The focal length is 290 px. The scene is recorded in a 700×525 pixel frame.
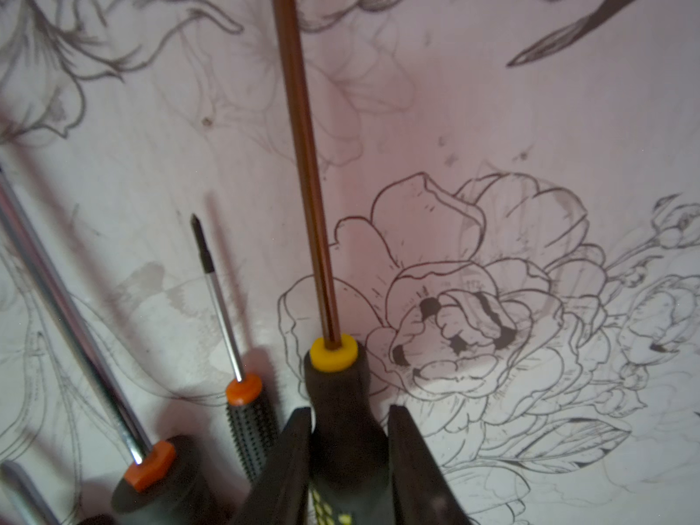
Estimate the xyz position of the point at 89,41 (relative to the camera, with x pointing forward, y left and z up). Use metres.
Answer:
(0.069, 0.062, 0.049)

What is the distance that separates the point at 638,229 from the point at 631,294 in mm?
21

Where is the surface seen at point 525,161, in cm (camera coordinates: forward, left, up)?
(8.1, -4.9, 2.6)

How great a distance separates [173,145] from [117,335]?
6.0 cm

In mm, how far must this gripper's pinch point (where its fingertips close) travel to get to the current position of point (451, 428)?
42

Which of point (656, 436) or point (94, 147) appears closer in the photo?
point (94, 147)

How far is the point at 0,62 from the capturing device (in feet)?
0.229

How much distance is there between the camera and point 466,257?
90 mm

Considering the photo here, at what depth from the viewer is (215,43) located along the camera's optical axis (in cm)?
7.0

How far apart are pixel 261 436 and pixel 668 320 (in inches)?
5.50

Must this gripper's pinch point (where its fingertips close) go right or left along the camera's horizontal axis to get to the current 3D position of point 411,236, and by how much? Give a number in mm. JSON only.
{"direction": "right", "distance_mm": 18}

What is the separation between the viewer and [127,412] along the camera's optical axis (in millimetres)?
90

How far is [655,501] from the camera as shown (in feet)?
0.423

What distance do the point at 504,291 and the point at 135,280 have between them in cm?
11.4

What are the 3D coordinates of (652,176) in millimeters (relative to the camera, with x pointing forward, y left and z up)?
(84, -86, 23)

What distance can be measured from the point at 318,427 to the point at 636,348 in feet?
0.365

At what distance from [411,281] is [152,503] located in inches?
3.86

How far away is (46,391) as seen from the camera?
10.0cm

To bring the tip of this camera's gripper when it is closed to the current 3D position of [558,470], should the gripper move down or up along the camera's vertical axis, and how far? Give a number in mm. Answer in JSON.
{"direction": "down", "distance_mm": 29}

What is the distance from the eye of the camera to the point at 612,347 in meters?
0.102

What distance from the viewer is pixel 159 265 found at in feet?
0.287

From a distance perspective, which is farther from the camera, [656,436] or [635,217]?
[656,436]

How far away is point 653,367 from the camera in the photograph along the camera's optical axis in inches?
4.16

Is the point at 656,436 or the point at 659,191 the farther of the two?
the point at 656,436

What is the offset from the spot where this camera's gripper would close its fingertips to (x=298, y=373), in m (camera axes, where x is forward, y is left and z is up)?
(0.005, 0.018, 0.014)
